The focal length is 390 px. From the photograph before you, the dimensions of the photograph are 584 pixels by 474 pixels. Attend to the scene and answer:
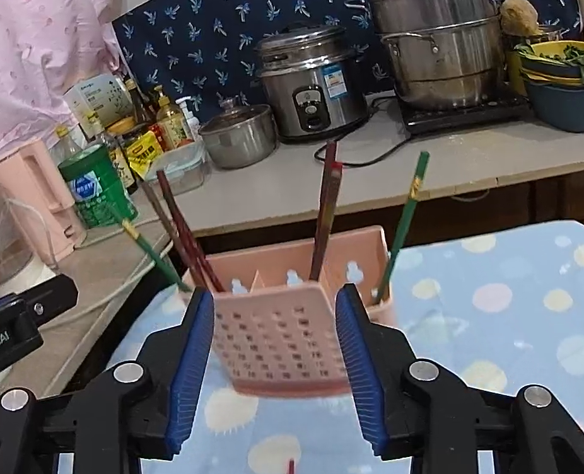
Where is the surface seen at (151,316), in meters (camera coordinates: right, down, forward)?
(-0.216, 0.126, 0.573)

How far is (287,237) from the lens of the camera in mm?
699

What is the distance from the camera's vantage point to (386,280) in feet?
1.087

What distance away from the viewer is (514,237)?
1.545ft

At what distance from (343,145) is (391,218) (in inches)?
10.61

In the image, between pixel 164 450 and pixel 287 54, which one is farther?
pixel 287 54

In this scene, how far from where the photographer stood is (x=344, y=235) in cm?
34.4

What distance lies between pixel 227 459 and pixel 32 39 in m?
1.081

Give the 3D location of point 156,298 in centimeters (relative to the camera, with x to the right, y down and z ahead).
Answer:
(-22.4, 10.5, 62.0)

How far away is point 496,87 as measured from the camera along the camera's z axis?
70.5 centimetres

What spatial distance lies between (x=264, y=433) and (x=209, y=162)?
783mm

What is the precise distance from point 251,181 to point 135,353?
0.452m

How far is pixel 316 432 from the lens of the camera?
33.7 centimetres

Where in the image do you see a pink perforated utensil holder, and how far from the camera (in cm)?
(285,333), 33.3 cm

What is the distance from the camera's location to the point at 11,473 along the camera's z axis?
0.150 ft

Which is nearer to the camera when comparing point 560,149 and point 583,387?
point 583,387

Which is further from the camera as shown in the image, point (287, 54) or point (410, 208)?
point (287, 54)

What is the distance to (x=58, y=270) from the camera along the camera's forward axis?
661 millimetres
